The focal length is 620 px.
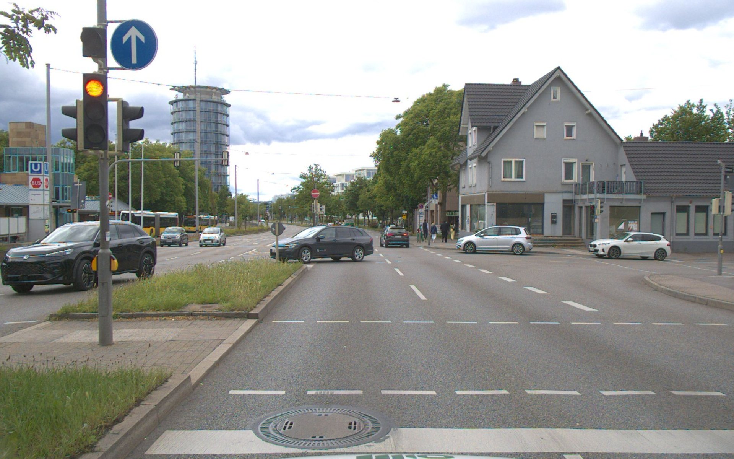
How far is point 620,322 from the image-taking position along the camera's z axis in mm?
10190

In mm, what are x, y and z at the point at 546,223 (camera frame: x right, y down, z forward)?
(12409, -122, 44047)

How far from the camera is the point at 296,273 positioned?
17190mm

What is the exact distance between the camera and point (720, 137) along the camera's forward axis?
49.6 metres

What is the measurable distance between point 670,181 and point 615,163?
14.1 ft

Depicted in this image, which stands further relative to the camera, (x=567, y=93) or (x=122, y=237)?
(x=567, y=93)

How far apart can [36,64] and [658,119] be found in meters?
57.2

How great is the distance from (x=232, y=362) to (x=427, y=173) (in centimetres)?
5253

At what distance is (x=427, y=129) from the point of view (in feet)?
198

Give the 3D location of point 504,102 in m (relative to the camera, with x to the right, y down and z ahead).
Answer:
(10.25, -9.13, 47.99)

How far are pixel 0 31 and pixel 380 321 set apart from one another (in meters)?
7.38

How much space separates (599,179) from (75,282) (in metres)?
38.2

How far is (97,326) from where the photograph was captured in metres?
9.18

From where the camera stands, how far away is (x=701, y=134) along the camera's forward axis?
163ft

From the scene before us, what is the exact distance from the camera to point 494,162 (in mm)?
43830

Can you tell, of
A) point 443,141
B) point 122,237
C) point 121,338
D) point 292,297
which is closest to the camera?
point 121,338

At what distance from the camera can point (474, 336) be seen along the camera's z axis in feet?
28.8

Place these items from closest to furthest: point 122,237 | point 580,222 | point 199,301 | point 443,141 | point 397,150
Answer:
point 199,301 < point 122,237 < point 580,222 < point 443,141 < point 397,150

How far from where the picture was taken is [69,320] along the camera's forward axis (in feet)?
31.1

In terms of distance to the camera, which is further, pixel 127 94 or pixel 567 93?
pixel 567 93

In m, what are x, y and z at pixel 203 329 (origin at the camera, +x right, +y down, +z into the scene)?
(-2.39, 1.39, 8.70)

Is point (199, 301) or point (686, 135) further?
point (686, 135)

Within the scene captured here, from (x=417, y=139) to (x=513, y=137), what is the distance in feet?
60.0
